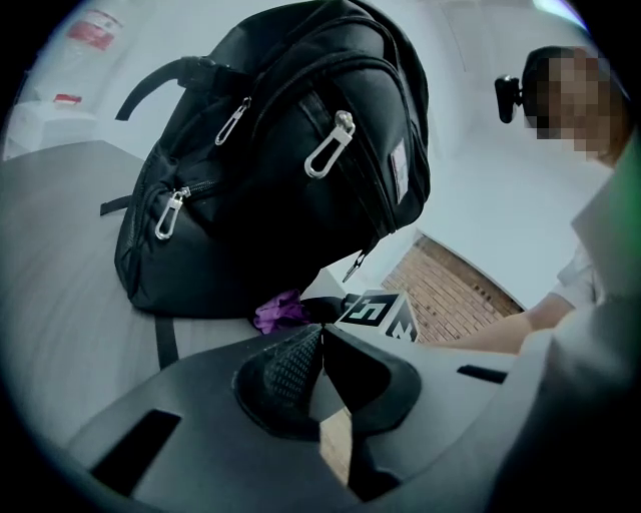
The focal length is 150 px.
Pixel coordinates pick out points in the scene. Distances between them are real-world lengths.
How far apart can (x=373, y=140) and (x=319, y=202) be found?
54 millimetres

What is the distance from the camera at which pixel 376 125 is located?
0.247ft

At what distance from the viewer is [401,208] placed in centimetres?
14.6

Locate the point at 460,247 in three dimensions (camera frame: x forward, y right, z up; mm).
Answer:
(1025, 1181, 37)

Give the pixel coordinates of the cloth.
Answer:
(280, 311)

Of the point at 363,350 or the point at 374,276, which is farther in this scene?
the point at 374,276

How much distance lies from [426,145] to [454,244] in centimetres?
129.7

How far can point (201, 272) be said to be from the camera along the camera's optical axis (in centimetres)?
12.5

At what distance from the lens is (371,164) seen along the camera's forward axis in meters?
0.092

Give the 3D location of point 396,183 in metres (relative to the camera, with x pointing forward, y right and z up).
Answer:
(0.115, 0.064, 0.059)

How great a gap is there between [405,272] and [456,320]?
64.5 cm

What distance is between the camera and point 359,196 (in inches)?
4.25

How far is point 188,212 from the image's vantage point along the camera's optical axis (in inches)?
3.98

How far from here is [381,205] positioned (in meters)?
0.120

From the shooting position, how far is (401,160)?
10.4cm

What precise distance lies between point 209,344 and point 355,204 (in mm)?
245

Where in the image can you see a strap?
[165, 341]

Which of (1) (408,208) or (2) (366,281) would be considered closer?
(1) (408,208)

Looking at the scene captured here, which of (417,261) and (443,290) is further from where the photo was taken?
(417,261)
